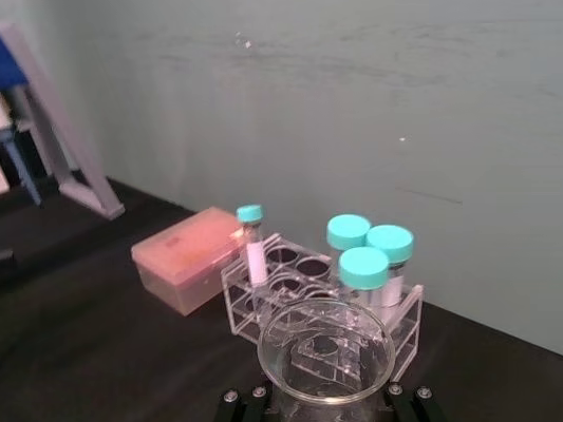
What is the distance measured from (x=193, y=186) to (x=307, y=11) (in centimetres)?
58.7

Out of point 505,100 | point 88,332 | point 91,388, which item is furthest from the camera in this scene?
point 505,100

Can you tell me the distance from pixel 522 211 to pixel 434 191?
131 millimetres

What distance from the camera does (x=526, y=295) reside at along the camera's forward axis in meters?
0.639

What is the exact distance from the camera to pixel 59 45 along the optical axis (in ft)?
4.162

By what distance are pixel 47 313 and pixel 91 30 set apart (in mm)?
930

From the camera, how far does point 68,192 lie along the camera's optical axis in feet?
2.324

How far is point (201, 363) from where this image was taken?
0.377 m

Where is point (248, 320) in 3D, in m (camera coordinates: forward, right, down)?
(0.405, -0.031, 0.106)

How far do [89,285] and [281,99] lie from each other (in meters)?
0.481

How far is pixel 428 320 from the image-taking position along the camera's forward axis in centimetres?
39.4

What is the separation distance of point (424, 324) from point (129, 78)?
3.277 ft

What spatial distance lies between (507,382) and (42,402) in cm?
38.7

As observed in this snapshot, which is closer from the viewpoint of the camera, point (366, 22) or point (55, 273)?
point (55, 273)

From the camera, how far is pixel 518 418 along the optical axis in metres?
0.303

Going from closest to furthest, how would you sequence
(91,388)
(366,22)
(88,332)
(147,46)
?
(91,388), (88,332), (366,22), (147,46)

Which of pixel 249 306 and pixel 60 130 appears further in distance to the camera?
pixel 60 130

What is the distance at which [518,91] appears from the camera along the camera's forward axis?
52.8 centimetres

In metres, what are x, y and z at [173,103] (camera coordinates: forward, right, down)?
(1.022, -0.263, -0.262)

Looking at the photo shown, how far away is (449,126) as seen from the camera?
606 mm

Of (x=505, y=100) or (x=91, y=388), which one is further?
(x=505, y=100)

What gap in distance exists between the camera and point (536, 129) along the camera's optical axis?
53.4cm

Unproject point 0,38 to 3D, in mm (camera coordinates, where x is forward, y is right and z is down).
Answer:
(519, -347, -214)
